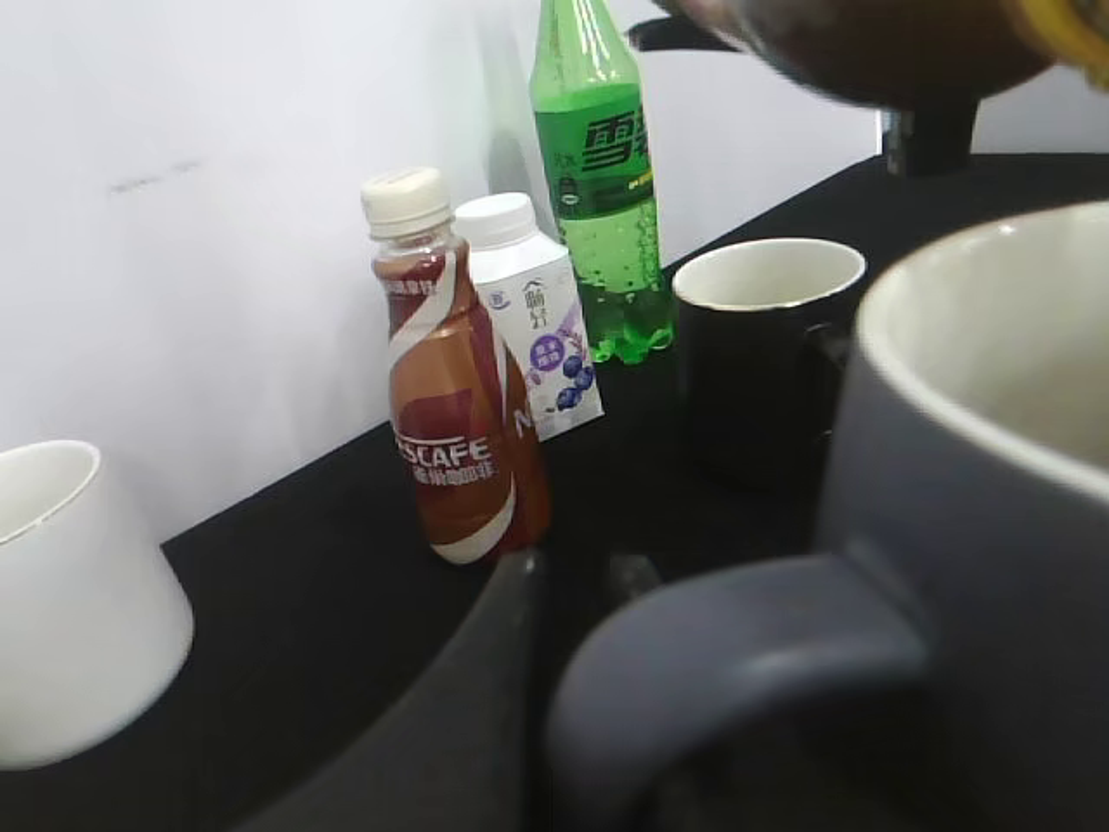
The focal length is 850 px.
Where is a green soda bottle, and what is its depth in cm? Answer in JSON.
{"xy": [596, 189], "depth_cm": 45.8}
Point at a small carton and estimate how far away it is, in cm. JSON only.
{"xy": [539, 311], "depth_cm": 41.3}
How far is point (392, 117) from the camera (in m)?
0.46
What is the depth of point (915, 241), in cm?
59.0
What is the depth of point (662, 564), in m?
0.34
